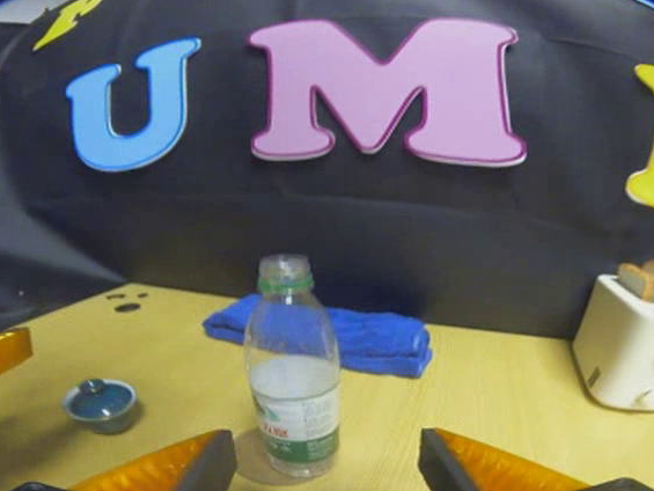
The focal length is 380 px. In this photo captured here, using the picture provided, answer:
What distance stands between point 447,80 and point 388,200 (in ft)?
0.704

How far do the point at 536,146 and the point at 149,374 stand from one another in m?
0.619

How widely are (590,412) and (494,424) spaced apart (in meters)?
0.139

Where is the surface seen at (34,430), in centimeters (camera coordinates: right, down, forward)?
(-34.0, 21.6, 26.3)

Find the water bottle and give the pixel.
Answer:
(292,366)

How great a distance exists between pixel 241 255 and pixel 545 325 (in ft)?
1.764

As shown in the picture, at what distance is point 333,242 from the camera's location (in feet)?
1.855

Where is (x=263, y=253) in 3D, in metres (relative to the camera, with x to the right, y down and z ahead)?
(-0.107, 0.013, 0.614)

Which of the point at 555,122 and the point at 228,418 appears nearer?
the point at 228,418

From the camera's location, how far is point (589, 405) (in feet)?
1.057

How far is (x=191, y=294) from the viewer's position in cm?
72.0

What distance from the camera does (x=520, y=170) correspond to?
43.9 centimetres

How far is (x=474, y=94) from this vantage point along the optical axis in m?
0.422

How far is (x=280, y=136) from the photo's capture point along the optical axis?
1.670 ft

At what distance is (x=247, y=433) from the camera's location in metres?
0.310

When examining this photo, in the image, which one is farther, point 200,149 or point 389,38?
point 200,149

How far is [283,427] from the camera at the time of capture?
0.745 ft

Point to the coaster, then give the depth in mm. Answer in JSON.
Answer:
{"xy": [256, 463], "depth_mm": 266}

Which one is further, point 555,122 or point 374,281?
point 374,281
